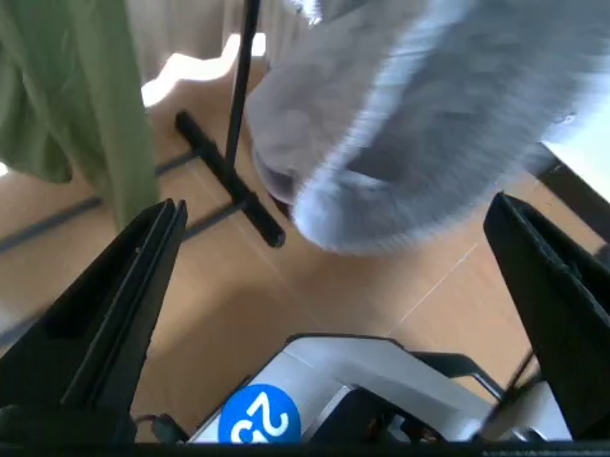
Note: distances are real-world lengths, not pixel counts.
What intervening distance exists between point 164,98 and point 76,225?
33.1cm

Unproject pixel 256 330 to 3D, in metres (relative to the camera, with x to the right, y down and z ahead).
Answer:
(-0.095, 0.196, 0.793)

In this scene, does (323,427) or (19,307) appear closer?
(323,427)

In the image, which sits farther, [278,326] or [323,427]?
[278,326]

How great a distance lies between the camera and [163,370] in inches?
28.18

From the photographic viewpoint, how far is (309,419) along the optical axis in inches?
19.86

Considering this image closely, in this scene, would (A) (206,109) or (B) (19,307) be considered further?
(A) (206,109)

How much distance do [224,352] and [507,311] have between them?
663 mm

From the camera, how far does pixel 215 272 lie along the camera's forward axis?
2.676 feet

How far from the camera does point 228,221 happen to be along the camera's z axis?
864mm

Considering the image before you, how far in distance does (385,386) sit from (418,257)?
18.43 inches

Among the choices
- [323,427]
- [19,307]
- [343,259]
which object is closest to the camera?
[323,427]

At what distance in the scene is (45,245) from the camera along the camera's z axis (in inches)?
29.19

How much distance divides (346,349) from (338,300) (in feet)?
1.04

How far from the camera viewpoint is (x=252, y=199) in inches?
34.64

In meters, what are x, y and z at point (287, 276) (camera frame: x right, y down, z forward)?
(-0.037, 0.098, 0.857)

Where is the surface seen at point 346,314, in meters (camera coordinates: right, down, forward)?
(0.084, 0.177, 0.857)

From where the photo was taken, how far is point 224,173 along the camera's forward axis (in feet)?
2.88

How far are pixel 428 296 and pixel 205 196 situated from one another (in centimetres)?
53.9

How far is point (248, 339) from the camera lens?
78.1 centimetres

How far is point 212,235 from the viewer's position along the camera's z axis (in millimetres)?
844

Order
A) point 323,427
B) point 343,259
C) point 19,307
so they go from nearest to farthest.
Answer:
point 323,427 < point 19,307 < point 343,259

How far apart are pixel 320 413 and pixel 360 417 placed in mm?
55
